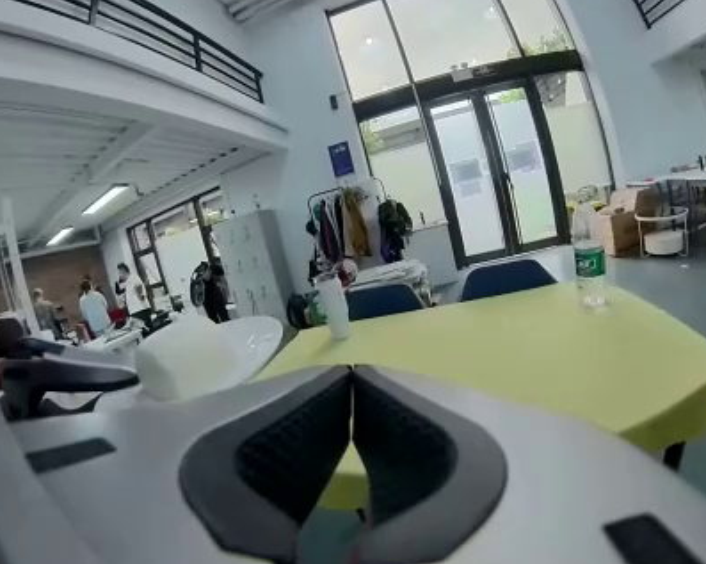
[INFO] the plate seen at (x=208, y=354) to pixel (x=201, y=72) straight line: 3.40 metres
[INFO] the plate seen at (x=208, y=354) depth: 0.18 metres
[INFO] camera depth of pixel (x=340, y=319): 0.95 metres
